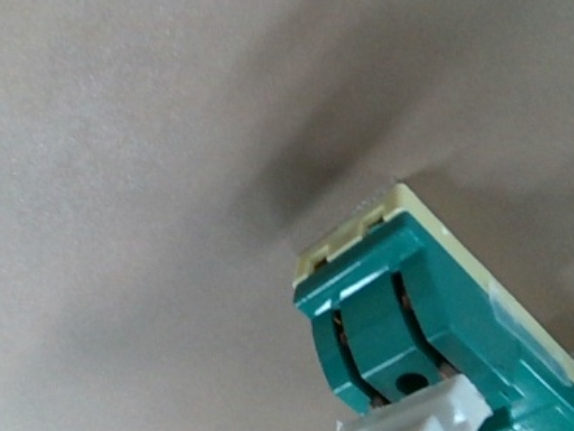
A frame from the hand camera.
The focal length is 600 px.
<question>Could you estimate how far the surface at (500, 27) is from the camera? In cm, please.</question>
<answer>15.9 centimetres</answer>
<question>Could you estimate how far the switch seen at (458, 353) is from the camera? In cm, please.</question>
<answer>15.5 centimetres</answer>
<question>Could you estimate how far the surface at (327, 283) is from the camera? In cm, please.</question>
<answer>17.7 centimetres</answer>
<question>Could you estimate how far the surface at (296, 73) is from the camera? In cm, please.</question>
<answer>17.1 centimetres</answer>
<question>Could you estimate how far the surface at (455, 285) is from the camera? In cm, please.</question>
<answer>16.6 centimetres</answer>
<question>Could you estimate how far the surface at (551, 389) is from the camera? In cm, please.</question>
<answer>17.6 centimetres</answer>
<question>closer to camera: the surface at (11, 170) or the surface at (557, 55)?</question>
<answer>The surface at (557, 55)</answer>
